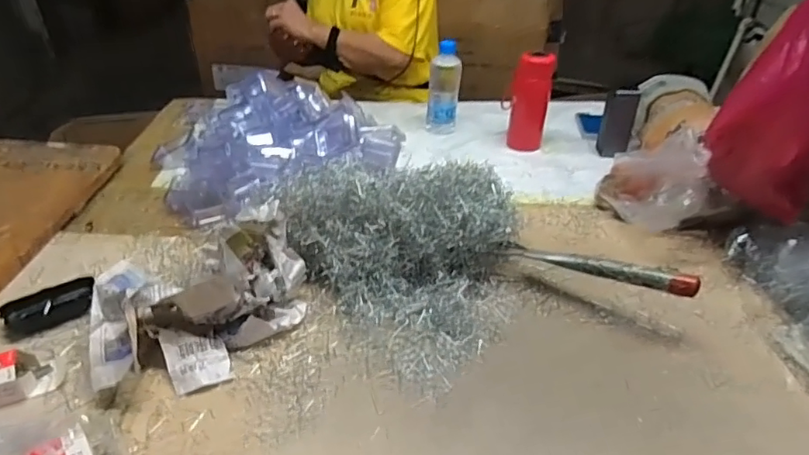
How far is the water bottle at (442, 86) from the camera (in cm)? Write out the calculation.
Opposite edges: (449, 39), (439, 133)
Actual size ≈ 19.8 cm
Apparent size = sqrt((449 - 439)^2 + (133 - 39)^2) = 95 px
Focal length ≈ 530 px
Distance = focal length * actual size / apparent size = 530 * 19.8 / 95 = 110.5 cm
